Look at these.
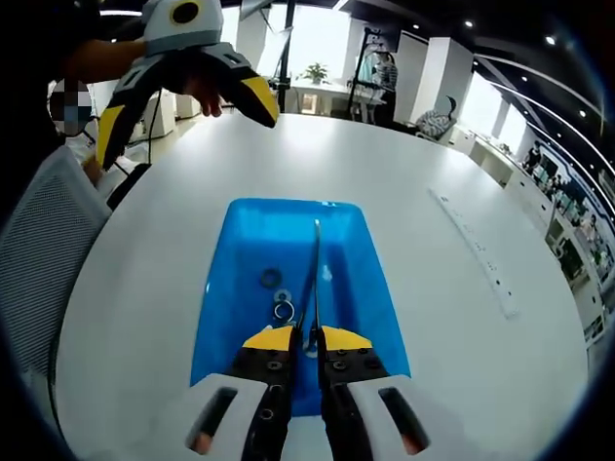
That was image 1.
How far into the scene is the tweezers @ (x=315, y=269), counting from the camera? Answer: 19.5 centimetres
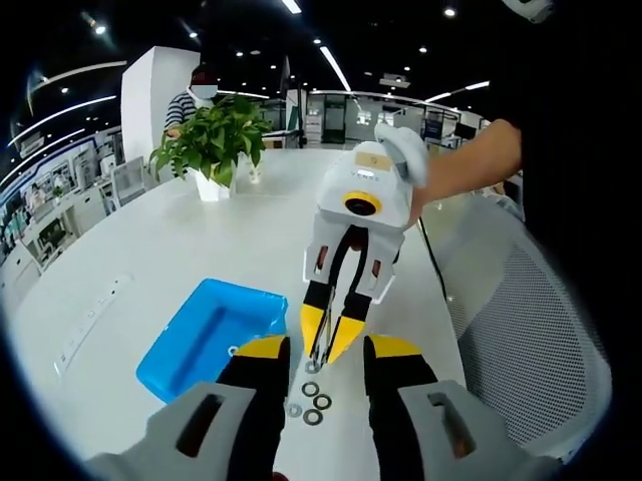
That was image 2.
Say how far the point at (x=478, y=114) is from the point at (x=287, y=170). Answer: 660.9 centimetres
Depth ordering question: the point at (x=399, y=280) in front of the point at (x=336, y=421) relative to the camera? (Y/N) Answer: N
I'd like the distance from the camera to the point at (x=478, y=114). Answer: 413.3 centimetres
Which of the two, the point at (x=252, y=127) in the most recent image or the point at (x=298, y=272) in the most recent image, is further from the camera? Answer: The point at (x=252, y=127) in the most recent image
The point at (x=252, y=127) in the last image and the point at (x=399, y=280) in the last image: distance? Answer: 55.2 centimetres
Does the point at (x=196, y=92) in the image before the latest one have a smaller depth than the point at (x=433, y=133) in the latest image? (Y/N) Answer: Y
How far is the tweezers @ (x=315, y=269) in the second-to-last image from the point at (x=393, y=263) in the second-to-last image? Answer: 9.3 centimetres
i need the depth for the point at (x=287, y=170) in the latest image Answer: 95.4 centimetres
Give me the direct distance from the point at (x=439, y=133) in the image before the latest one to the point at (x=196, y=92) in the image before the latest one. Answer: 218.3 centimetres
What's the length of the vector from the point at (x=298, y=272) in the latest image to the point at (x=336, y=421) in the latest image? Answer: 24.1 centimetres
